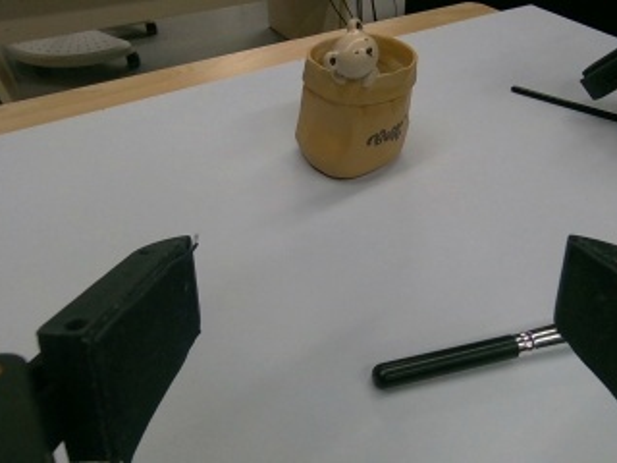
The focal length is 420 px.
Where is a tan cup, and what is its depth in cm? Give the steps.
Location: (351, 124)
Endpoints: (302, 99), (407, 113)
Apparent size = √((407 − 302)² + (113 − 99)²) = 106 px
True size ≈ 7.4 cm
Distance from the camera = focal length × true size / apparent size = 420 × 7.4 / 106 = 29.3 cm
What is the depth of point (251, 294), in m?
0.234
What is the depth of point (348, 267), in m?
0.251
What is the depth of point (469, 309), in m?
0.233
